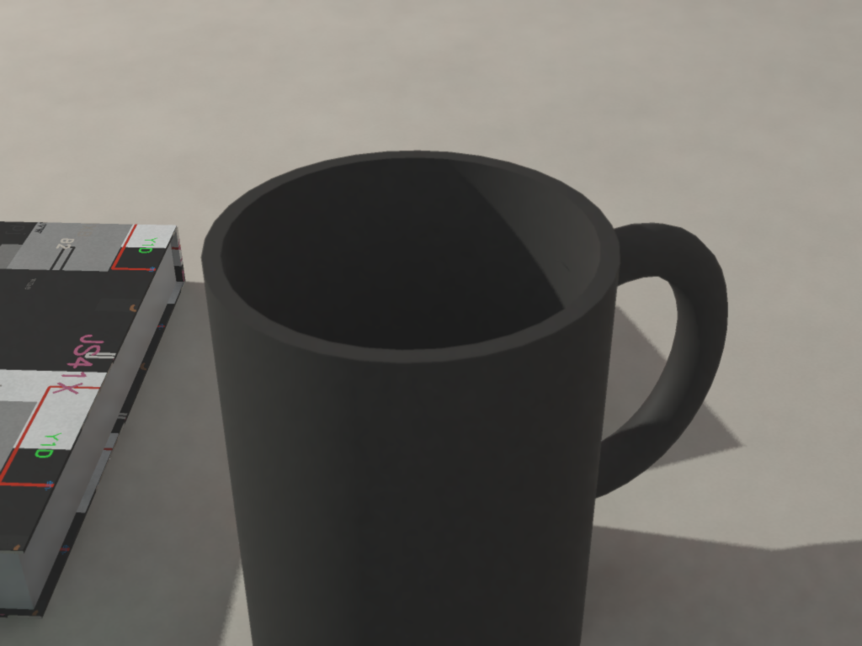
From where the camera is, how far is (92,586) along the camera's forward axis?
238mm

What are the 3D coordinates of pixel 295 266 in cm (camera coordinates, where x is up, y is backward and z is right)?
(1.0, -20.9, -2.4)

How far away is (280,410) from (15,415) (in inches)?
4.38

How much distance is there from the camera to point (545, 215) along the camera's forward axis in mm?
201

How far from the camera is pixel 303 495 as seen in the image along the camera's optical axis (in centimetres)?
17.5

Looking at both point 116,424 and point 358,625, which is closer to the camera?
point 358,625

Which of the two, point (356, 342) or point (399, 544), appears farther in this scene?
point (356, 342)

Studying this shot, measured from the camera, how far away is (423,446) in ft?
0.54

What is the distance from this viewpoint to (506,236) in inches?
8.28

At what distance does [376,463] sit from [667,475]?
0.388 ft

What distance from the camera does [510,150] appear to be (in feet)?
1.34

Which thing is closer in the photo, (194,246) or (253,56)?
(194,246)

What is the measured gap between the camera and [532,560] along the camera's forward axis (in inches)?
7.30

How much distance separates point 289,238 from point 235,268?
0.67 inches

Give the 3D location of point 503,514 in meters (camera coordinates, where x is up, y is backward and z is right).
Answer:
(-0.029, -0.176, 0.011)

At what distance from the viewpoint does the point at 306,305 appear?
21.6 centimetres

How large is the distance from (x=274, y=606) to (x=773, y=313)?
181mm
